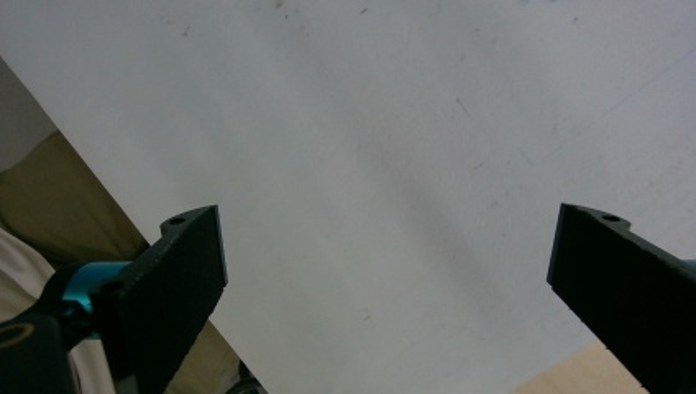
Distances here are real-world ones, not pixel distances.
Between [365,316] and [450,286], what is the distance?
0.063 meters

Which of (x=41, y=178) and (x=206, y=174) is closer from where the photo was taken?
(x=206, y=174)

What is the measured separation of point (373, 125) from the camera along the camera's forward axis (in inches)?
9.42

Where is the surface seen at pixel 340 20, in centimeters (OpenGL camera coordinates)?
(-0.4, 11.6, -23.4)

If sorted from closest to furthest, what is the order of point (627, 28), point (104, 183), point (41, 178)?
point (627, 28) → point (104, 183) → point (41, 178)

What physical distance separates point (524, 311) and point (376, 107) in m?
0.171

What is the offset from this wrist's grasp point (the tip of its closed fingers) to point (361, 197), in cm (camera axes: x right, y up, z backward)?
(0.1, 0.6, -13.3)

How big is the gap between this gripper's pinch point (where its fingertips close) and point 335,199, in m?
0.136

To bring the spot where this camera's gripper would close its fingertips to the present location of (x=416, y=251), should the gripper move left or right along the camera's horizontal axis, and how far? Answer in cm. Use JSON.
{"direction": "right", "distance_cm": 3.8}

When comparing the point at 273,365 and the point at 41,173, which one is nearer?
the point at 273,365

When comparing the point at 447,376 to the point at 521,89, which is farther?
the point at 447,376

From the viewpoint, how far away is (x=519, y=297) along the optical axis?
0.242 meters

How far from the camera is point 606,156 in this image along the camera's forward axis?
0.744 feet

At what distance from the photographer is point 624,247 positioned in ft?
0.249

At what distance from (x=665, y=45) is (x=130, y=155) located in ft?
1.183

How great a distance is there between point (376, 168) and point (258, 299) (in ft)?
0.422

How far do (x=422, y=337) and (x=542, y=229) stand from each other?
110mm

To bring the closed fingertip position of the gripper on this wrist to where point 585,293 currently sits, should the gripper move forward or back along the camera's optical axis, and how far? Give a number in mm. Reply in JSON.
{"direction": "back", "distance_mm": 24}

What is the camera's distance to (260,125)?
24.7 cm

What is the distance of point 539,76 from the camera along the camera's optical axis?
0.226m

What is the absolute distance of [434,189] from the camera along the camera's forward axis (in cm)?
24.0

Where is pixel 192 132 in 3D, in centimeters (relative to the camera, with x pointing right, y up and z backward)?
(-11.0, 4.6, -25.2)

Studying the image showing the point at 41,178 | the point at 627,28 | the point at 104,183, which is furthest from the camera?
the point at 41,178

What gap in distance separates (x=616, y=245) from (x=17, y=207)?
52.0cm

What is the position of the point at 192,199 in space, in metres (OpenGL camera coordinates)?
(-0.112, -0.002, -0.258)

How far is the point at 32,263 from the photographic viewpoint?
36.8 centimetres

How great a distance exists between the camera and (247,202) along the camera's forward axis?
254mm
